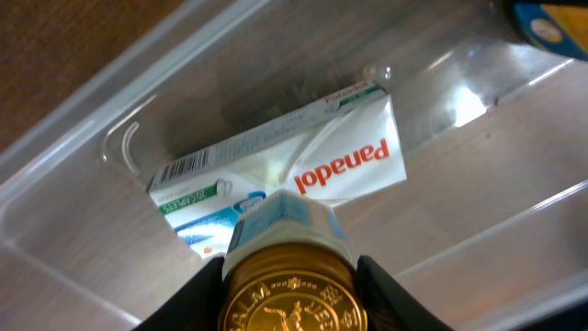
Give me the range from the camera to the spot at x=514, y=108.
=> 0.175 m.
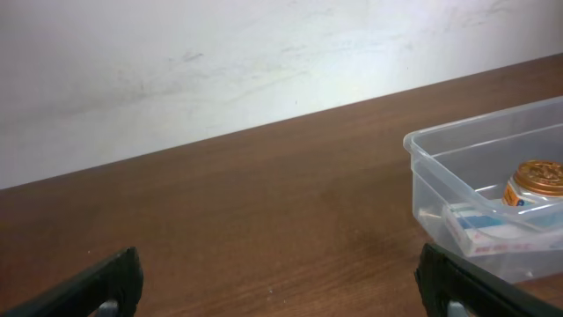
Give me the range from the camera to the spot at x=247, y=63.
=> 0.572 m.
